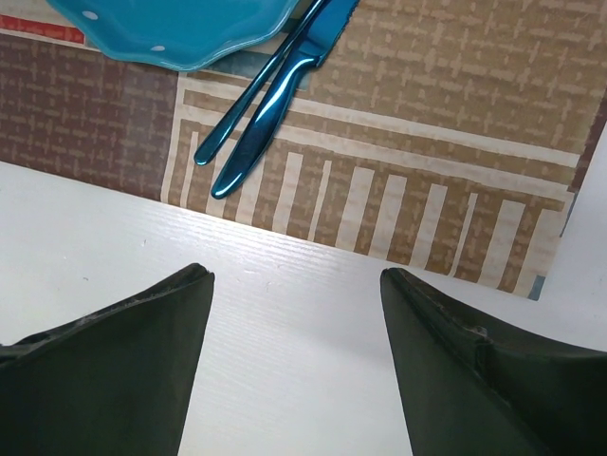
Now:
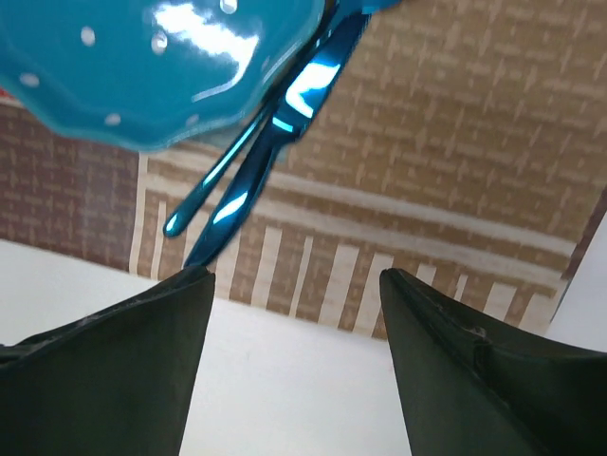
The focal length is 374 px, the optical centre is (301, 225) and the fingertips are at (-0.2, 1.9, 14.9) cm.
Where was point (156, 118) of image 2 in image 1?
[195, 45]
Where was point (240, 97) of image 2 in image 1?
[269, 20]
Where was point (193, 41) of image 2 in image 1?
out of view
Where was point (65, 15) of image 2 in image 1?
out of view
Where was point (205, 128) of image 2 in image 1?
[238, 47]
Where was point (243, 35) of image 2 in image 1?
out of view
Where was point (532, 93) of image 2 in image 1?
[529, 12]
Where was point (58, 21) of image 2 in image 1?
out of view
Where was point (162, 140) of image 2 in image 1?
[200, 61]
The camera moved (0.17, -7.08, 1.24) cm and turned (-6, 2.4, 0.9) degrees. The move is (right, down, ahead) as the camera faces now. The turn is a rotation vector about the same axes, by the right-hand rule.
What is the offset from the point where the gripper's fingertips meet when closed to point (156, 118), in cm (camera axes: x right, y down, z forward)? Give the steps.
Same point in image 1: (195, 45)
Lens distortion: small
Corrected for the turn = (195, 45) rotated by (6, -2.4, -0.9) degrees = (168, -7)
Shift in y = -7 - 118 = -125 px
Pixels from centre = -7 - 225 = -232 px
Depth = (focal length * move down - pixels from centre * move ahead) / shift = (374 * (-7.08) - (-232) * 1.24) / (-125) = (-2647.92 - (-287.68)) / (-125) = -2360.24 / (-125) = 18.9 cm
Right of the camera = (x - centre x) * depth / focal length = (156 - 301) * 18.9 / 374 = -7.3 cm
Down from the camera = (y - centre y) * depth / focal length = (118 - 225) * 18.9 / 374 = -5.4 cm
From the fingertips = (right, down, depth) - fingertips = (-7.3, -5.4, 18.9) - (-0.2, 1.9, 14.9) = (-7.1, -7.3, 4.0) cm
If I closed now, would that point be between the fingertips? no
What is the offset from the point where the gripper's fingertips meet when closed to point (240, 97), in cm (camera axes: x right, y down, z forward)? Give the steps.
Same point in image 1: (269, 20)
Lens distortion: small
Corrected for the turn = (269, 20) rotated by (6, -2.4, -0.9) degrees = (247, -35)
Shift in y = -35 - 97 = -132 px
Pixels from centre = -35 - 225 = -260 px
Depth = (focal length * move down - pixels from centre * move ahead) / shift = (374 * (-7.08) - (-260) * 1.24) / (-132) = (-2647.92 - (-322.4)) / (-132) = -2325.52 / (-132) = 17.6 cm
Right of the camera = (x - centre x) * depth / focal length = (240 - 301) * 17.6 / 374 = -2.9 cm
Down from the camera = (y - centre y) * depth / focal length = (97 - 225) * 17.6 / 374 = -6.0 cm
From the fingertips = (right, down, depth) - fingertips = (-2.9, -6.0, 17.6) - (-0.2, 1.9, 14.9) = (-2.7, -7.9, 2.7) cm
If I closed now, would that point be between the fingertips? no
